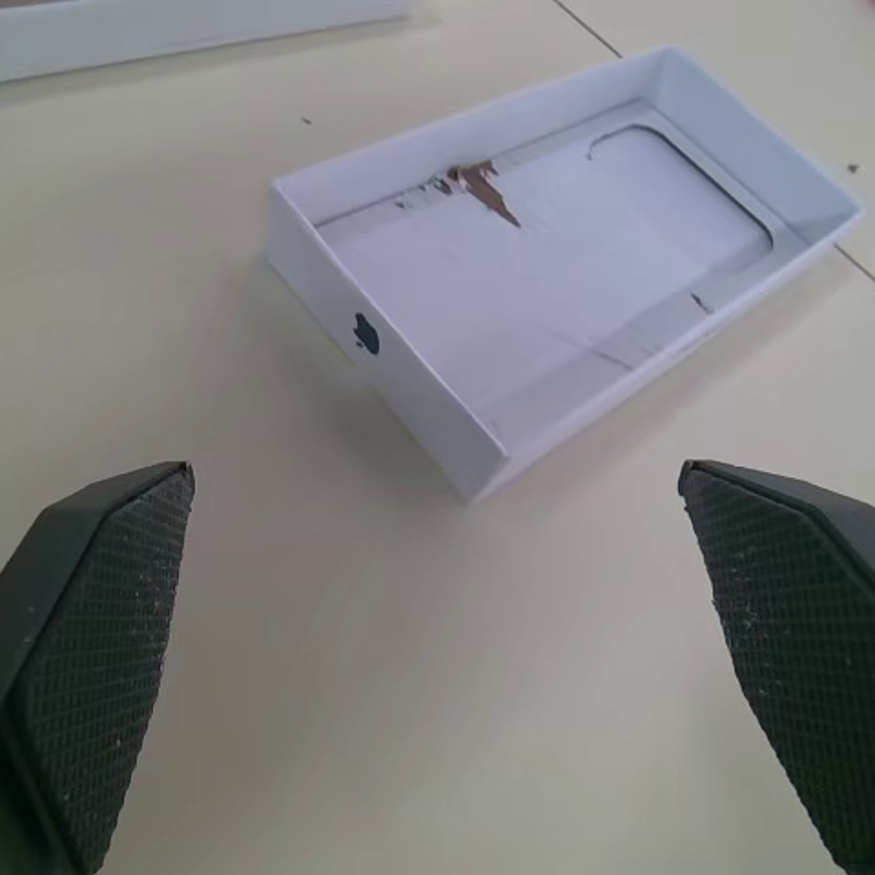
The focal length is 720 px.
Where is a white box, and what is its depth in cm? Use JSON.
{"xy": [662, 210], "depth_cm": 31.9}
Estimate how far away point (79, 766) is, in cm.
6.5
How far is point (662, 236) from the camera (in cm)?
31.1
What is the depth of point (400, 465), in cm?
22.2
